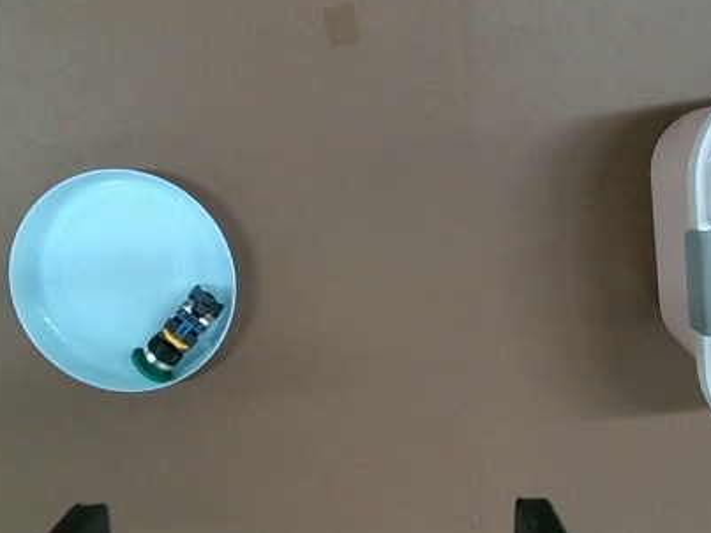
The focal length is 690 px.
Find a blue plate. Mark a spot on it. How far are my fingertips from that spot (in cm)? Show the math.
Where the fingertips would meet: pixel (317, 513), depth ≈ 16.4 cm
Blue plate: pixel (113, 247), depth ≈ 56.6 cm
Forward = object depth − fingertip depth = 56.6 − 16.4 = 40.2 cm
Right of the fingertips ≈ -19.4 cm
Down from the fingertips ≈ -6.8 cm
Total distance = √(forward² + right² + down²) = √(40.2² + (-19.4)² + (-6.8)²) = 45.2 cm
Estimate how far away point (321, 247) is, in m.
0.56
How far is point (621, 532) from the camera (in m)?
0.60
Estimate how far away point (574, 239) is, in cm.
55.8
